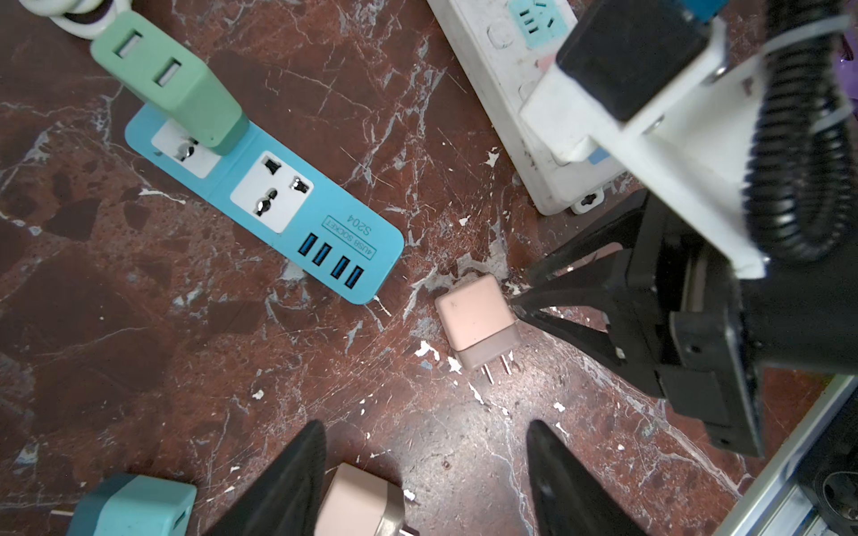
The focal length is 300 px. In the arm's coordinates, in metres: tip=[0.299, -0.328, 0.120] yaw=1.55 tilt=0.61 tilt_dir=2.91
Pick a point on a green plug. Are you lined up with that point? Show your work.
Green plug: at (171, 78)
Spot straight below the gripper: (401, 369)
Error right in the image ≈ -0.102 m
Error up in the image ≈ 0.128 m
Image right, in the arm's axes = (cos(yaw), sin(yaw)) = (cos(1.55), sin(1.55)) = (0.021, 1.000)
Image up, in the arm's axes = (-sin(yaw), cos(yaw)) = (-1.000, 0.021)
Move = error right × image right + error up × image up = -0.102 × (0.021, 1.000) + 0.128 × (-1.000, 0.021) = (-0.130, -0.099) m
New position = tip + move = (0.299, -0.328) + (-0.130, -0.099) = (0.169, -0.427) m
Distance to move = √((-0.130)² + (-0.099)²) = 0.163 m
Lined up (within 0.02 m)? 0.163 ≥ 0.02, so no
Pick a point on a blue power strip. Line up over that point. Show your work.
Blue power strip: at (287, 209)
Spot straight below the gripper: (401, 369)
Error right in the image ≈ -0.067 m
Error up in the image ≈ 0.091 m
Image right, in the arm's axes = (cos(yaw), sin(yaw)) = (cos(1.55), sin(1.55)) = (0.021, 1.000)
Image up, in the arm's axes = (-sin(yaw), cos(yaw)) = (-1.000, 0.021)
Move = error right × image right + error up × image up = -0.067 × (0.021, 1.000) + 0.091 × (-1.000, 0.021) = (-0.092, -0.065) m
New position = tip + move = (0.299, -0.328) + (-0.092, -0.065) = (0.207, -0.393) m
Distance to move = √((-0.092)² + (-0.065)²) = 0.113 m
Lined up to begin with (within 0.02 m)? 0.113 ≥ 0.02, so no
